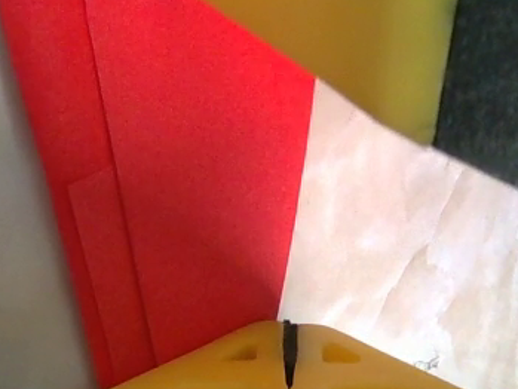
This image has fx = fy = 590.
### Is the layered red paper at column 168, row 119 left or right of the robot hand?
left

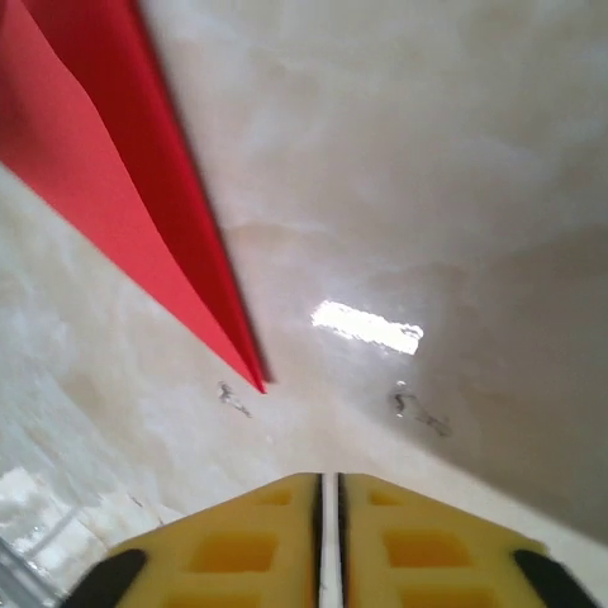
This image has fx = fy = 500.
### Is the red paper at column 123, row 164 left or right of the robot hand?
left

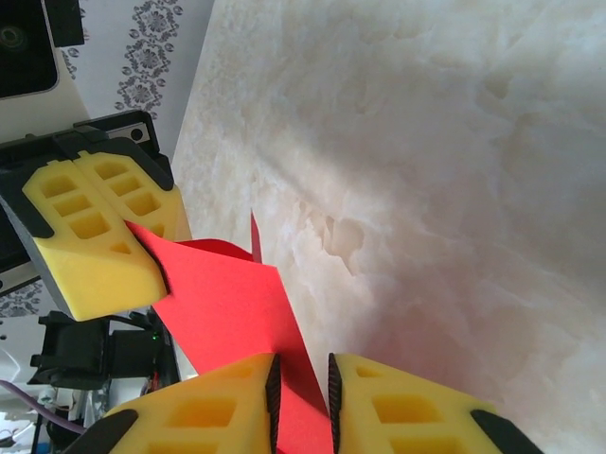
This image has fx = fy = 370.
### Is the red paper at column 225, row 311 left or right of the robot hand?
left

